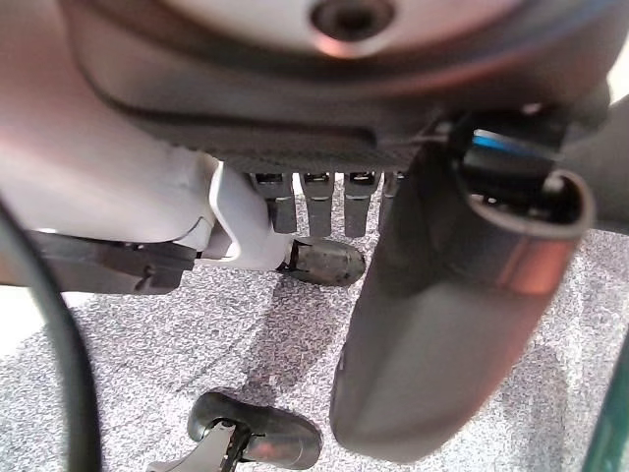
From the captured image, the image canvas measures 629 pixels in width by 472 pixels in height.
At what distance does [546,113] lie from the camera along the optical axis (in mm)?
53

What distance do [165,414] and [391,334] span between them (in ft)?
1.661

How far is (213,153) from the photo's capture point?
7.9 cm

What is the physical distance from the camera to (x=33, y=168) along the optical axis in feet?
0.253

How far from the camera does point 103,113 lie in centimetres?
8.2

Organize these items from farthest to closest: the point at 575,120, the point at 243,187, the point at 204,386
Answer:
1. the point at 204,386
2. the point at 243,187
3. the point at 575,120

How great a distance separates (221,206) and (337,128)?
92 millimetres

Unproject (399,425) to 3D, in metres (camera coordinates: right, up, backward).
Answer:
(0.019, -0.048, -0.080)

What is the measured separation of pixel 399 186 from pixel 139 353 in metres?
0.511

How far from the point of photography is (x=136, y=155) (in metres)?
0.097

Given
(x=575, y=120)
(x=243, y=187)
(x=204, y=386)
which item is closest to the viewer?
(x=575, y=120)

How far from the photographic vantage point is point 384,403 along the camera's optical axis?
0.078m

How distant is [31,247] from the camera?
0.070 meters

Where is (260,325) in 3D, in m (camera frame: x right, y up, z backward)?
(-0.105, -0.118, -0.454)

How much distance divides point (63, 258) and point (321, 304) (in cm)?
37.1

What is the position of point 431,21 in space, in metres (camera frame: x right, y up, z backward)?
(0.015, 0.033, -0.043)

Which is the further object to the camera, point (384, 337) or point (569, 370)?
point (569, 370)

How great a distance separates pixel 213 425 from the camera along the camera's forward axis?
1.350ft

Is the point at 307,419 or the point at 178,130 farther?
the point at 307,419

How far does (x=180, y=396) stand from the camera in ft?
1.454

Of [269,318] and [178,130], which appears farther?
[269,318]

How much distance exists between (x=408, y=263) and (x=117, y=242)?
12.1 cm

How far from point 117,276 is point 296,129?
0.112m
